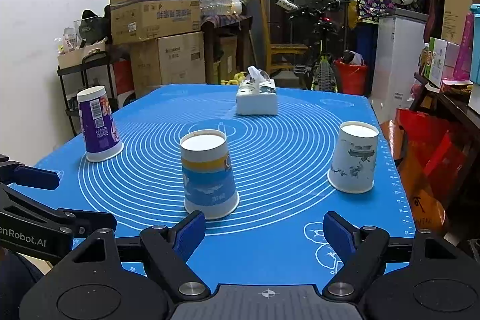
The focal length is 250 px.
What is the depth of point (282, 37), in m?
3.055
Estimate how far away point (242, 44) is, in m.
2.011
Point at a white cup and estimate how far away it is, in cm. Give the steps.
Pixel: (350, 174)
Opposite edges: (349, 192), (356, 121)
Size in the image = √((356 − 349)² + (192 − 121)²) = 71 px
Physical size ≈ 9.6 cm
Depth = focal length × physical size / size in the image = 250 × 9.6 / 71 = 33.8 cm
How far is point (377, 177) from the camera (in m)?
0.353
